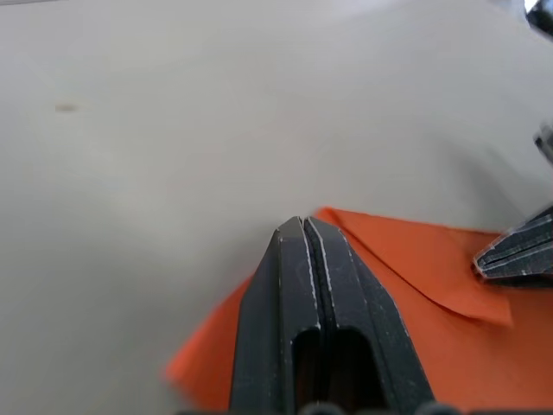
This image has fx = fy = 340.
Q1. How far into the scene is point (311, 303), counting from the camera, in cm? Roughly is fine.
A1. 6 cm or so.

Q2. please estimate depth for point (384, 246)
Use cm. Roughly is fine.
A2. Its depth is about 12 cm.

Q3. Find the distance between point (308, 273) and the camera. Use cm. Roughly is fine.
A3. I'd estimate 7 cm.

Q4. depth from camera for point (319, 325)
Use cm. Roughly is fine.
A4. Roughly 6 cm.

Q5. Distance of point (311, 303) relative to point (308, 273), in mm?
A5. It's about 7 mm.

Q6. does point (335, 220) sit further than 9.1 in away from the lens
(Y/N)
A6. N.

